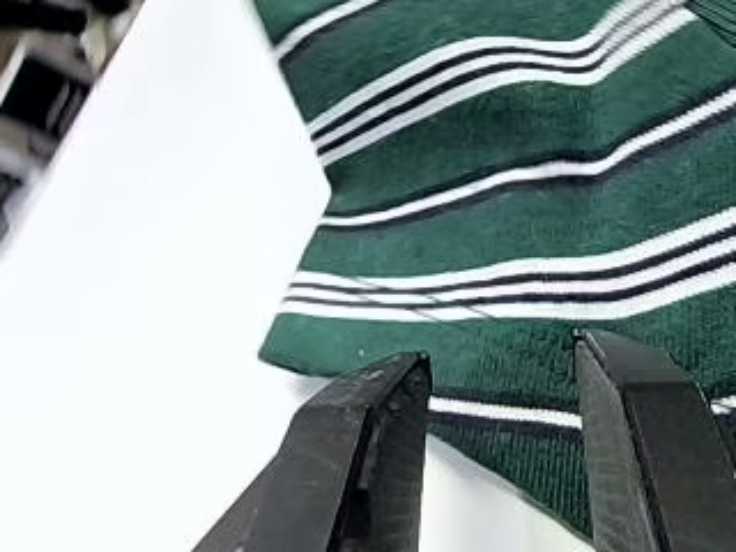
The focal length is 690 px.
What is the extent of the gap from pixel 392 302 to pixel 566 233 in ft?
0.139

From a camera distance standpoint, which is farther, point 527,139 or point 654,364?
point 527,139

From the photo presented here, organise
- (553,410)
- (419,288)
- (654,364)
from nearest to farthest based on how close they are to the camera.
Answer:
(654,364) → (553,410) → (419,288)

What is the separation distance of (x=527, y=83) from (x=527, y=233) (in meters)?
0.031

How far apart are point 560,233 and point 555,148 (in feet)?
0.059

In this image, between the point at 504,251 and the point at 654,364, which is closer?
the point at 654,364

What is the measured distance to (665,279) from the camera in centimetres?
10.1

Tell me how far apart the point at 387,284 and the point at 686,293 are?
68 millimetres

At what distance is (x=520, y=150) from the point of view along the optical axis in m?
0.135

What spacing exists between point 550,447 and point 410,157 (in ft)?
0.255

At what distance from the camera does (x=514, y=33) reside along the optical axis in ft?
0.472

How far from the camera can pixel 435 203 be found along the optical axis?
14.8 centimetres

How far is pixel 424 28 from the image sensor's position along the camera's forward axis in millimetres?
159

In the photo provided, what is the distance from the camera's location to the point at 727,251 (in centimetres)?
9.4

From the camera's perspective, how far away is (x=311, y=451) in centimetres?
7.0

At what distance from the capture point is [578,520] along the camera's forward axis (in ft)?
0.322

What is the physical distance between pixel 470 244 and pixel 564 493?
0.178 feet

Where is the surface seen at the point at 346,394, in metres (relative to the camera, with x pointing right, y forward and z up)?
(-0.002, 0.079, -0.013)

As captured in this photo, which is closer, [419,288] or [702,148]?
[702,148]

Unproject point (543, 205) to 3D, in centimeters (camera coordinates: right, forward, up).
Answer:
(3.2, 12.6, 1.3)

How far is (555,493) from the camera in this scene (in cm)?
10.2

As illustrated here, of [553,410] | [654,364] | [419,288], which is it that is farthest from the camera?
[419,288]

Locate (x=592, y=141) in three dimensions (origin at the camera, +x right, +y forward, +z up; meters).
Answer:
(0.040, 0.123, 0.024)
